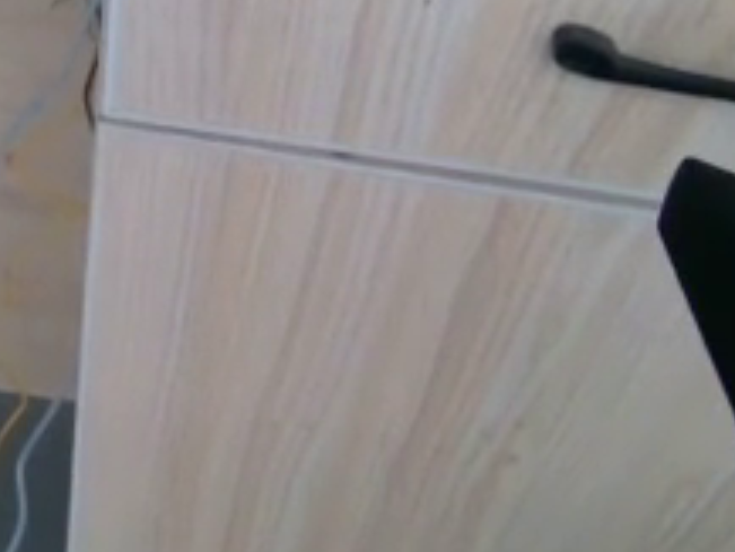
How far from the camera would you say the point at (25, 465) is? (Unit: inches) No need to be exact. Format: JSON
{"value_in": 47}
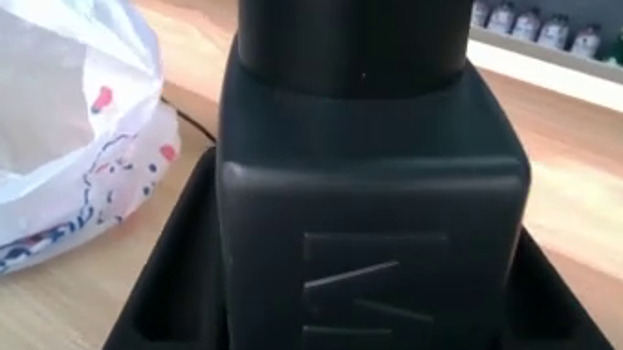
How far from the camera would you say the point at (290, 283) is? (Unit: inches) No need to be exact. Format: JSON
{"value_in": 3}
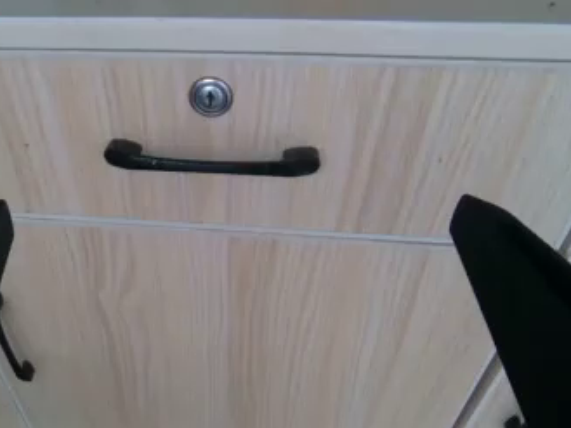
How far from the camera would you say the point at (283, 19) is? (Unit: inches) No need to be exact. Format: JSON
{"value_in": 11}
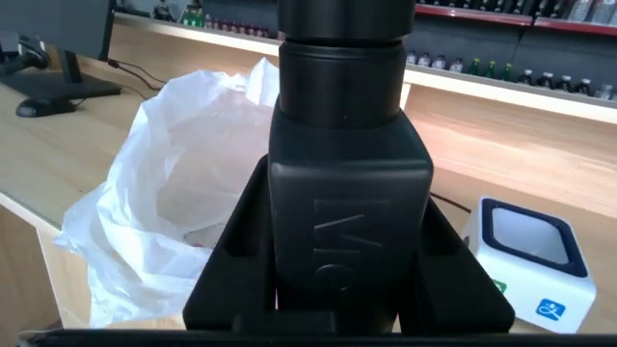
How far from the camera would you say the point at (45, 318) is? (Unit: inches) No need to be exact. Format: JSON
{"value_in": 46}
